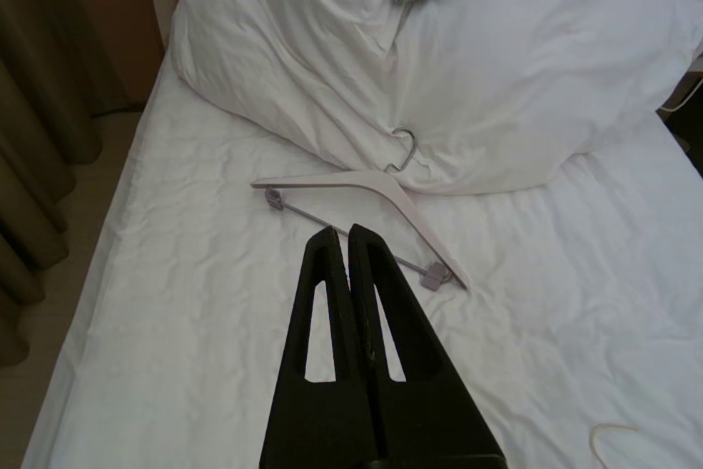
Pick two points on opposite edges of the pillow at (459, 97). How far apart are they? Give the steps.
True size ≈ 95.7 cm
Opposite edges: (204, 97), (666, 97)
Size in the image = 666 − 204 = 462 px
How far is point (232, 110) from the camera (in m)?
1.028
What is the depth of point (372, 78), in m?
0.833
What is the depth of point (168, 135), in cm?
102.2
